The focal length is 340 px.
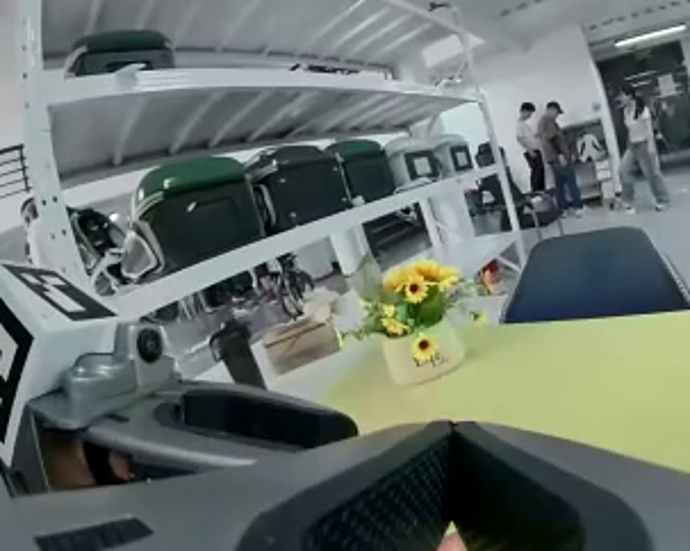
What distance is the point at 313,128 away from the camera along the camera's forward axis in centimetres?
160.4

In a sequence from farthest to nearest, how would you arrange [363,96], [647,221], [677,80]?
[677,80]
[647,221]
[363,96]

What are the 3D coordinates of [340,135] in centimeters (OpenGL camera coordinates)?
(-4.8, 75.6, -182.2)

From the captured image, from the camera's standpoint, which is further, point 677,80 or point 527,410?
point 677,80

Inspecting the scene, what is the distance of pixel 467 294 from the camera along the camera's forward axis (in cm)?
51.0

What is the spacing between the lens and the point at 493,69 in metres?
4.406

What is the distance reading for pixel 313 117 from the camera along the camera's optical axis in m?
1.397

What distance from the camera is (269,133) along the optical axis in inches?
57.09

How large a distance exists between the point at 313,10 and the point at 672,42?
589.9 centimetres

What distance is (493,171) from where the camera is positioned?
5.790 ft

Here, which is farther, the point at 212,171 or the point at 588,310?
the point at 212,171

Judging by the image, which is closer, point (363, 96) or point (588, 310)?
point (588, 310)

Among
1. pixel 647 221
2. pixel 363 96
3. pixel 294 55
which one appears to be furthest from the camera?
pixel 647 221

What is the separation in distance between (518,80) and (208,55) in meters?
4.664

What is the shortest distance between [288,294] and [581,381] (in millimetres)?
2961

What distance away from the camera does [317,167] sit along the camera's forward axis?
1.055 metres

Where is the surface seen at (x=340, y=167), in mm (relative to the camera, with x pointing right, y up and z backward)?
(-24, 352, -1117)

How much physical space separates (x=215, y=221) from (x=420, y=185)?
890 millimetres

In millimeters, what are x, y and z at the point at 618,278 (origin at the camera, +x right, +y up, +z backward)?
(586, -14, -592)

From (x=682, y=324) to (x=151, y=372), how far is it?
1.907 ft

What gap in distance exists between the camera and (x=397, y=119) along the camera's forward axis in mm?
1885

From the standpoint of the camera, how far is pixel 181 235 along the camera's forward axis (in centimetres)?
77.8

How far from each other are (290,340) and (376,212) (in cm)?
47.8
